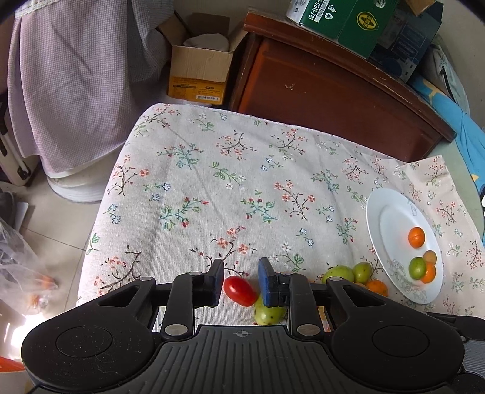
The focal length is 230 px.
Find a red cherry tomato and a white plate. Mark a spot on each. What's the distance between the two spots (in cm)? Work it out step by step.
Red cherry tomato: pixel (238, 289), depth: about 17.5 cm
White plate: pixel (391, 214), depth: about 31.4 cm
Offset across the image: about 25.3 cm
Depth offset = 31.4 - 17.5 = 13.9 cm
Distance = sqrt(offset across the image^2 + depth offset^2) = sqrt(25.3^2 + 13.9^2) = 28.9 cm
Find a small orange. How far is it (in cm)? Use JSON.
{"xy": [416, 237], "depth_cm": 27.6}
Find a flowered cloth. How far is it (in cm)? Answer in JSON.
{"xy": [202, 185], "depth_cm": 24.6}
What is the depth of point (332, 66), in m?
0.271
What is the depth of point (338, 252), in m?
0.244
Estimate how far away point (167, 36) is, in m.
0.347
